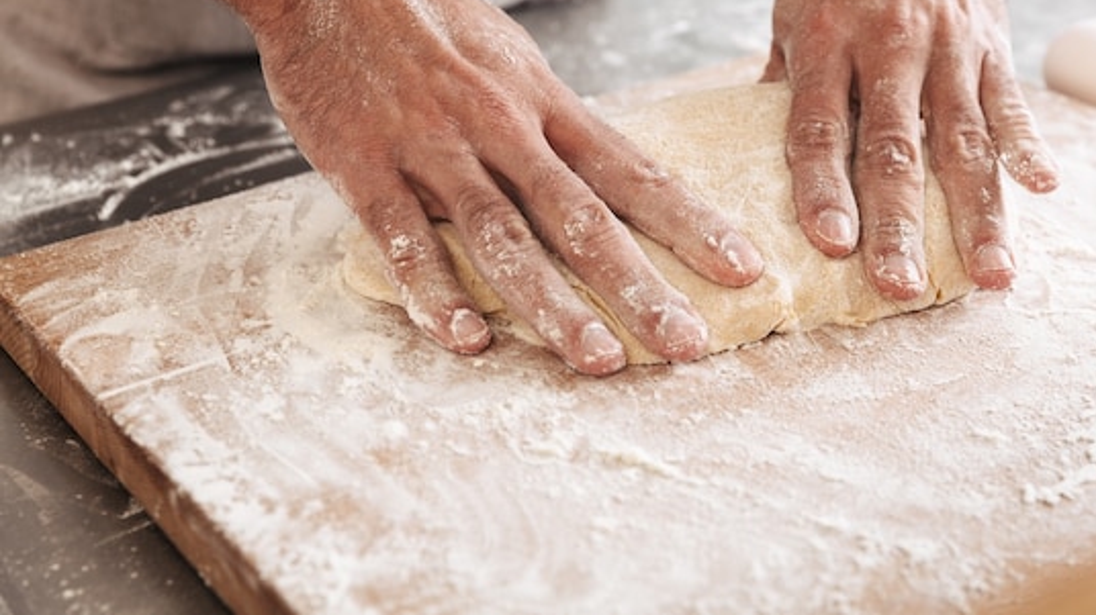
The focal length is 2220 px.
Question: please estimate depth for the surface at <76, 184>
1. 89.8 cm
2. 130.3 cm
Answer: 1.

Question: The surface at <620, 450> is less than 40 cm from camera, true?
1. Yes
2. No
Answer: 2.

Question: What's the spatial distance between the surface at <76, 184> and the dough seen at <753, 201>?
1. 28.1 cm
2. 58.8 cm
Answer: 1.

